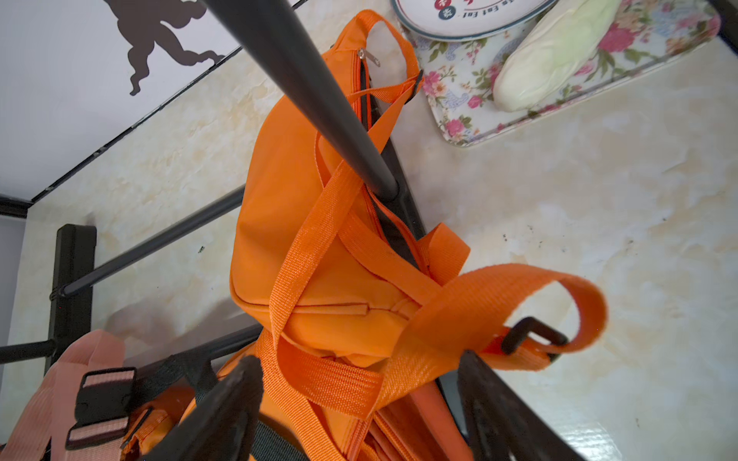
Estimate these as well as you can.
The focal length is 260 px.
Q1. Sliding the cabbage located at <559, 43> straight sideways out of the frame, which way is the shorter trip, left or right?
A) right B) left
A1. A

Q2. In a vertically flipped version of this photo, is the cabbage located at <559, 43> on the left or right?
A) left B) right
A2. B

